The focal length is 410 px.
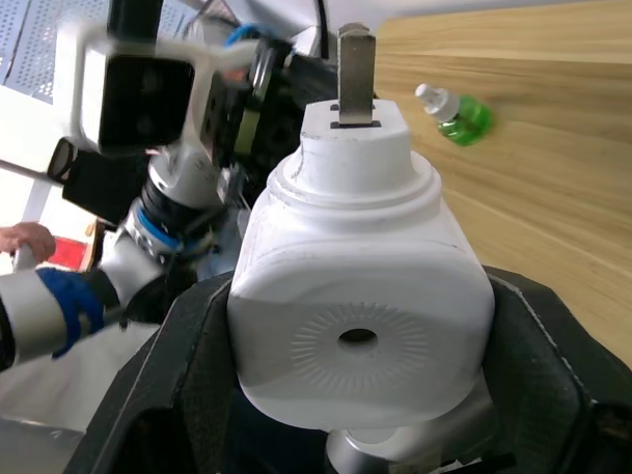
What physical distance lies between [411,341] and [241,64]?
141 mm

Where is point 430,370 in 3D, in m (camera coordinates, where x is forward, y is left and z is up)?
(0.089, -0.025, -0.030)

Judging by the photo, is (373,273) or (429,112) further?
(429,112)

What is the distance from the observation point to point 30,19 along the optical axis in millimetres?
1096

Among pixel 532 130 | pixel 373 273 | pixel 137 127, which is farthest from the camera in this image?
pixel 532 130

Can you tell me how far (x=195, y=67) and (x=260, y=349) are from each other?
0.420 ft

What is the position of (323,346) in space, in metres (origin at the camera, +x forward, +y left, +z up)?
(0.086, -0.002, -0.023)

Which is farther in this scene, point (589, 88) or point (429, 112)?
point (429, 112)

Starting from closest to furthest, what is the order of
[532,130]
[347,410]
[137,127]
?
[347,410] → [137,127] → [532,130]

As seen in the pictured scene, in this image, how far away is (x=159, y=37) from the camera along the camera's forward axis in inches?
6.44

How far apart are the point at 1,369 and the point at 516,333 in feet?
1.057

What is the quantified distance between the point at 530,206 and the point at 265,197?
0.966ft

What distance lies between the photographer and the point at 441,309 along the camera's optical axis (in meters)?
0.079

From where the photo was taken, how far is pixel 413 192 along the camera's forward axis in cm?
7.8

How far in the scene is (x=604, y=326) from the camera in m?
0.258

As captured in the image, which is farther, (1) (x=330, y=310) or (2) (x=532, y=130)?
(2) (x=532, y=130)

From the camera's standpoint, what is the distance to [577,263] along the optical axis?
0.283 metres

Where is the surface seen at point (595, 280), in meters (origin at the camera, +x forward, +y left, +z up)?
(0.271, -0.189, -0.030)

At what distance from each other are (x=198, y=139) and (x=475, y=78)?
0.356 metres

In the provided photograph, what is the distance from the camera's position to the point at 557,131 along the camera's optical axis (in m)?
0.330

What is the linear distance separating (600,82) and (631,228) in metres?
0.129

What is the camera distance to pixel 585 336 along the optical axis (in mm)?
64

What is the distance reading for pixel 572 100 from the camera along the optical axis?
0.330m
